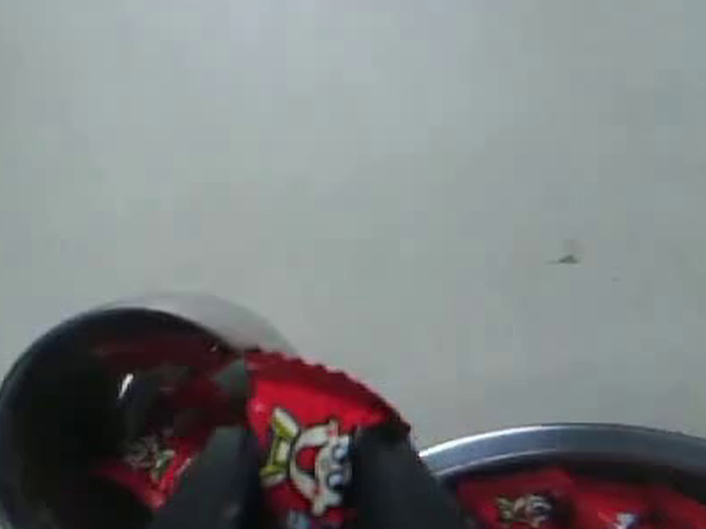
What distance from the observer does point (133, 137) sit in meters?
0.28

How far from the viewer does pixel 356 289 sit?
0.27 metres

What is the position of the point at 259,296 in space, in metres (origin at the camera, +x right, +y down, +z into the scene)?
(-0.029, 0.010, 0.272)

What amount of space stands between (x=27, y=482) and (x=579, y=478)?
14.1cm

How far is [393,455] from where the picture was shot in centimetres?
10.6

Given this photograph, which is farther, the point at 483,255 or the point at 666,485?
the point at 483,255

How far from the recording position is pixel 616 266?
269 millimetres

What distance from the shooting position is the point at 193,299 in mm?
272

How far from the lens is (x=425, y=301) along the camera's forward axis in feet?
0.89

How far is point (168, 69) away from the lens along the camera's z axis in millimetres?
284

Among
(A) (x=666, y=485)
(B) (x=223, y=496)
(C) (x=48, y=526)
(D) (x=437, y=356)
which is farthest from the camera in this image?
(D) (x=437, y=356)

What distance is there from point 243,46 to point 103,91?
0.05 meters

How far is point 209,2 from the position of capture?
0.940ft

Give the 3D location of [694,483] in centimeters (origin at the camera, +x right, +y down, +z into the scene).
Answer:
(8.7, 5.6, 23.1)

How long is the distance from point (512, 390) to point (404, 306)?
4.1cm

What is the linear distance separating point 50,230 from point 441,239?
12.5 centimetres

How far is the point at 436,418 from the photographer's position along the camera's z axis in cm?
26.5

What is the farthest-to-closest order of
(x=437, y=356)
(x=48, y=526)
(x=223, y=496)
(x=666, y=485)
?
1. (x=437, y=356)
2. (x=666, y=485)
3. (x=48, y=526)
4. (x=223, y=496)

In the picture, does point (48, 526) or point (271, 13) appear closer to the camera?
point (48, 526)

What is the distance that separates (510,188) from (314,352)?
0.08 metres

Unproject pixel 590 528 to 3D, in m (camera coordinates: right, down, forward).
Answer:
(0.064, 0.071, 0.240)

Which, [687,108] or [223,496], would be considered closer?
[223,496]

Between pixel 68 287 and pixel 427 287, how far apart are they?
114 millimetres
